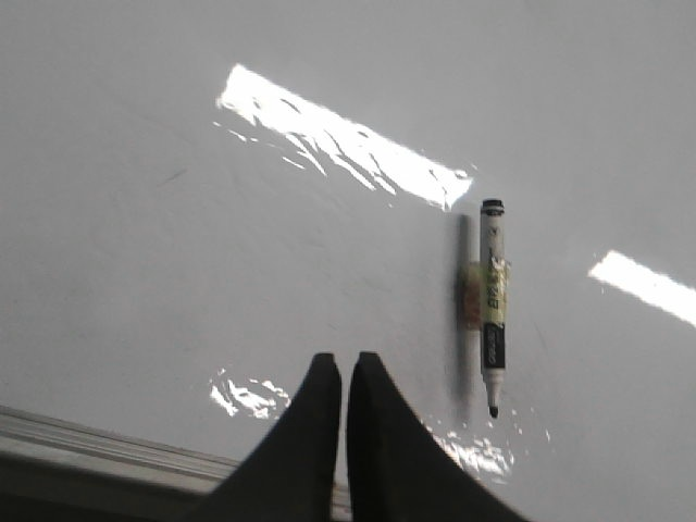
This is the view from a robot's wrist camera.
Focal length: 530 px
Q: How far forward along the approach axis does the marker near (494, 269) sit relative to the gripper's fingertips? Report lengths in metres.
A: 0.208 metres
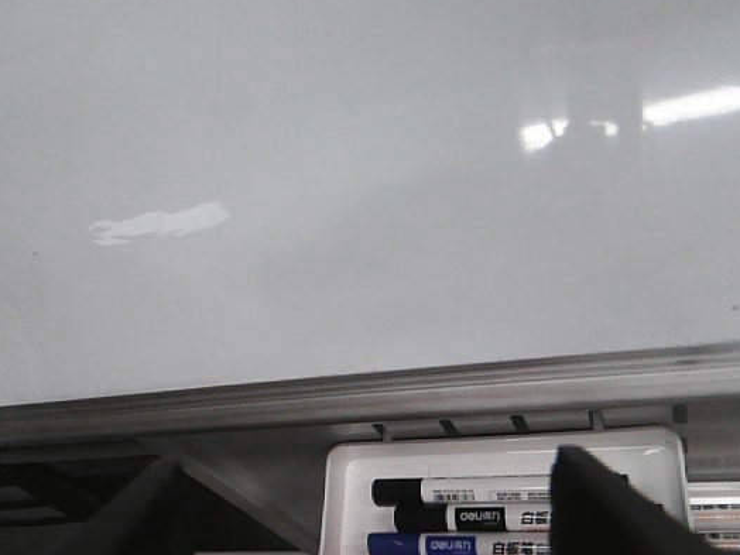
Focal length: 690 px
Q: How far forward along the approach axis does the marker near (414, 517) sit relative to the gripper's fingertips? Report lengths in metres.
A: 0.235 metres
